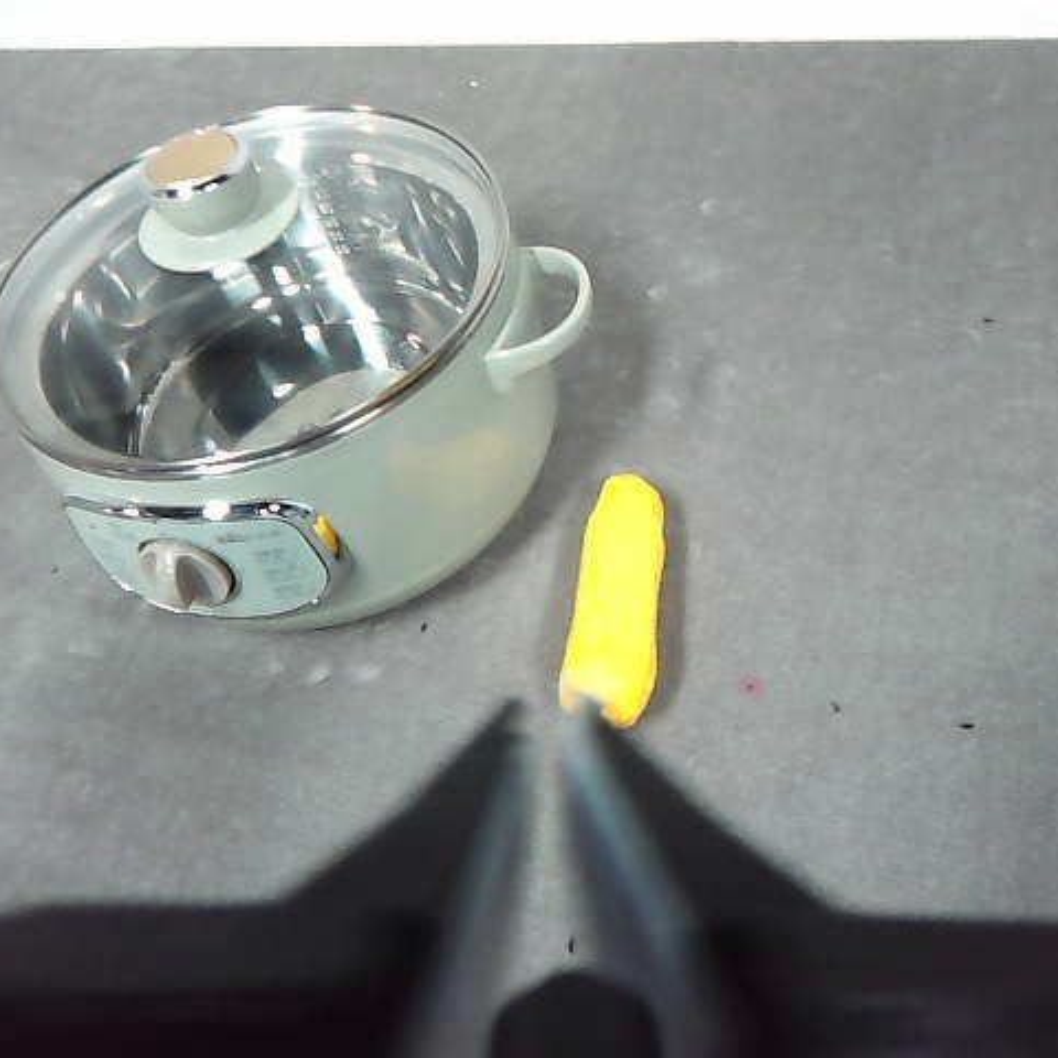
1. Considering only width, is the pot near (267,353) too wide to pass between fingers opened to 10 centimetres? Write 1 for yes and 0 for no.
1
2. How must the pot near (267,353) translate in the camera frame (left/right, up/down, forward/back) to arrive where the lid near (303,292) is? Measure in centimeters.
2.4 centimetres to the right / 3.0 centimetres up / 1.6 centimetres back.
